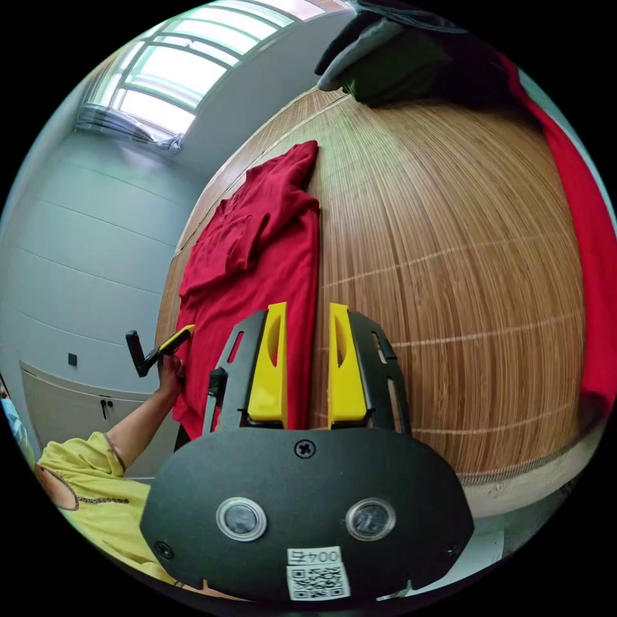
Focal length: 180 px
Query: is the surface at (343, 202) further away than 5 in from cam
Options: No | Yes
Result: Yes
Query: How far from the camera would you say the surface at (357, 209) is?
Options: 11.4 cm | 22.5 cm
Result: 22.5 cm
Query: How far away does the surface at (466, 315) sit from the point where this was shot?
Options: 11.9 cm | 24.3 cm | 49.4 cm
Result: 11.9 cm
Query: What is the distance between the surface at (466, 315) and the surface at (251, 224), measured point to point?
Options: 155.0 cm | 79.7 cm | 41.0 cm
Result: 41.0 cm
